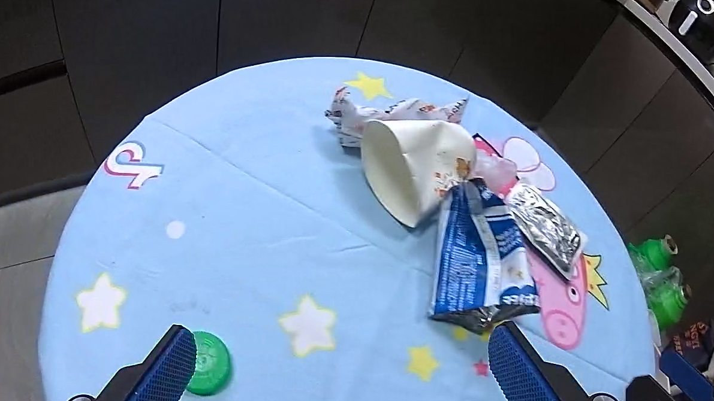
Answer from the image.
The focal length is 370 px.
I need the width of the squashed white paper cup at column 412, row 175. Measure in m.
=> 0.088
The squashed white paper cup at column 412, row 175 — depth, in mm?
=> 255
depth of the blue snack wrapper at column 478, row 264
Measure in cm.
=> 24.7
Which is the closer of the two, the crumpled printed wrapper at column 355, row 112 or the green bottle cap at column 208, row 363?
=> green bottle cap
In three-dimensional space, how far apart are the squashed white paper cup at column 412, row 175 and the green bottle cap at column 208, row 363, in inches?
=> 7.2
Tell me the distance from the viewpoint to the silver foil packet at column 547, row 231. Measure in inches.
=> 12.1
